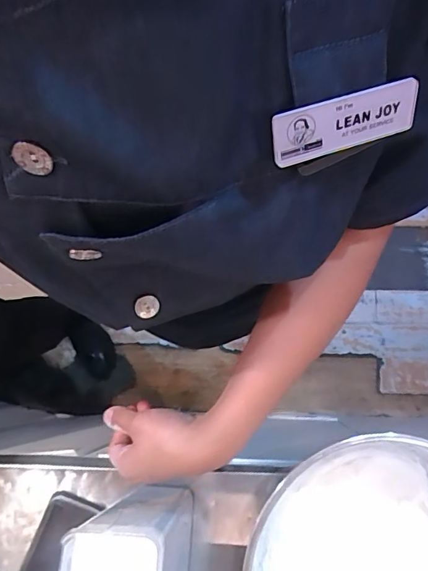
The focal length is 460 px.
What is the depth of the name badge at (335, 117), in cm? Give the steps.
Endpoints: (272, 143), (416, 103)
Real size ~ 7.3 cm
Size in the image = sqrt((416 - 272)**2 + (143 - 103)**2) = 149 px
Depth = focal length * real size / size in the image = 460 * 7.3 / 149 = 22.5 cm
